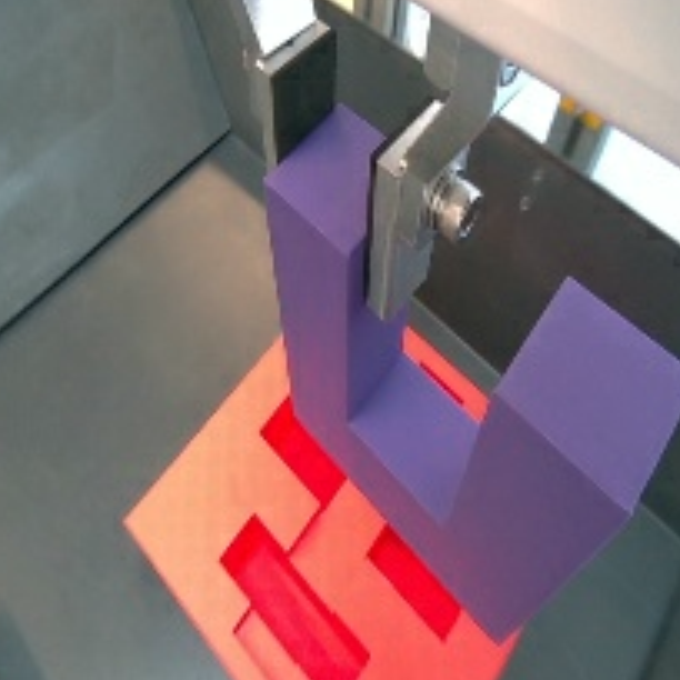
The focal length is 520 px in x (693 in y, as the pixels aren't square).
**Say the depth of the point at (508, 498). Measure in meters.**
Its depth is about 0.127 meters.

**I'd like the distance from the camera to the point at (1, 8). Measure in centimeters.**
The depth is 46.2 centimeters.

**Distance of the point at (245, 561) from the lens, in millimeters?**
The depth is 379 millimeters.

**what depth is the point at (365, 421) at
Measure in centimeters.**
Estimated at 18.2 centimeters.

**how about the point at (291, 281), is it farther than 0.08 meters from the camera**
yes

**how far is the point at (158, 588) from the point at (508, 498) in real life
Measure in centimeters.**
Somewhere around 32.9 centimeters.

